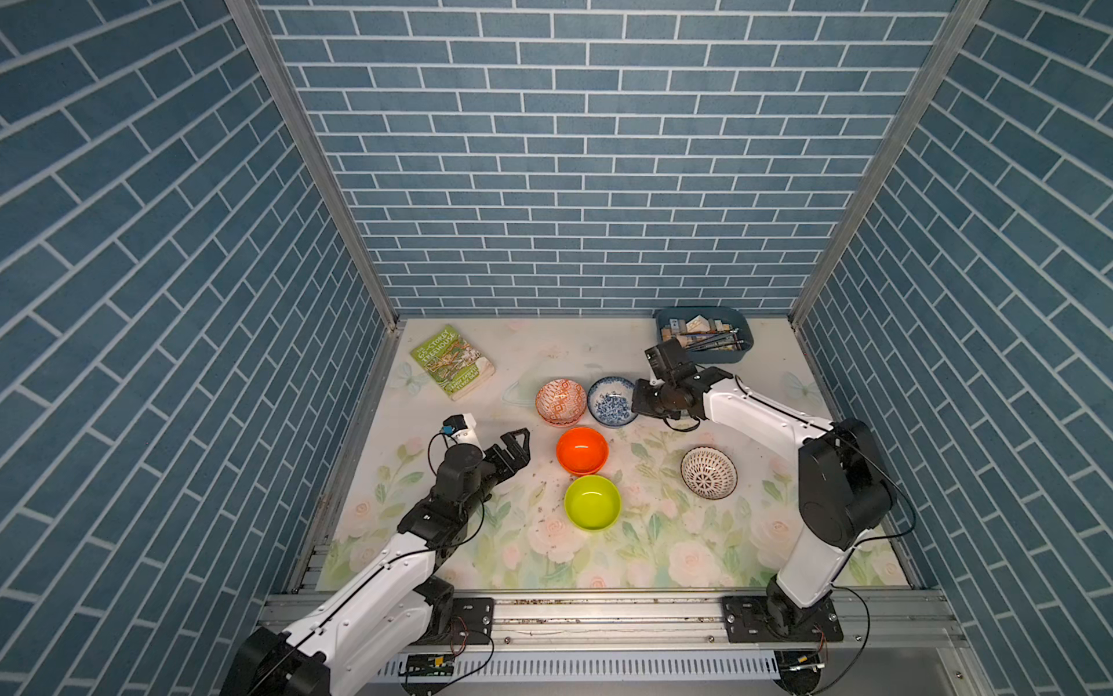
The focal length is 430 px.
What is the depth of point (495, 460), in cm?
74.0
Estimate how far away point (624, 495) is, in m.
0.902
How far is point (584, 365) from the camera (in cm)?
112.8
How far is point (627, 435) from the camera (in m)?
0.989
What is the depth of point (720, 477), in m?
0.906
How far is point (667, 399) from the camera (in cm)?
76.4
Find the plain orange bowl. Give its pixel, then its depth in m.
(581, 451), 0.934 m
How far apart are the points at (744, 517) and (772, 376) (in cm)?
39.7
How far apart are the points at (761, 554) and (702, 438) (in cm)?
25.9
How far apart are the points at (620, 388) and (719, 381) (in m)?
0.338
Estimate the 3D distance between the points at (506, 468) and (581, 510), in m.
0.219
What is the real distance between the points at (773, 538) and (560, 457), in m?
0.456
